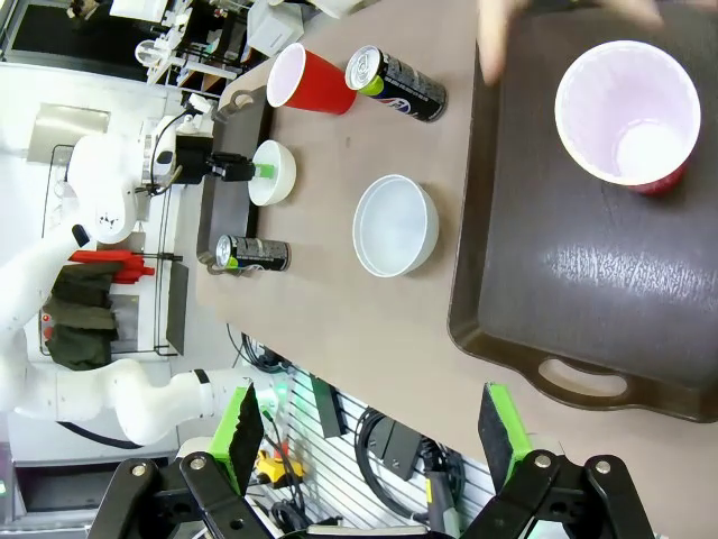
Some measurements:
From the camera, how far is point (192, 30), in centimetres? Around 252 cm.
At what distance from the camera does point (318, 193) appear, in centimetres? Around 62 cm.
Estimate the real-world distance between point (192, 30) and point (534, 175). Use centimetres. Around 318 cm.
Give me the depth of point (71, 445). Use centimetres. Around 362 cm.
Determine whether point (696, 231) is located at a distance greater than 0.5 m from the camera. No.
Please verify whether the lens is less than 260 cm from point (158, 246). No.
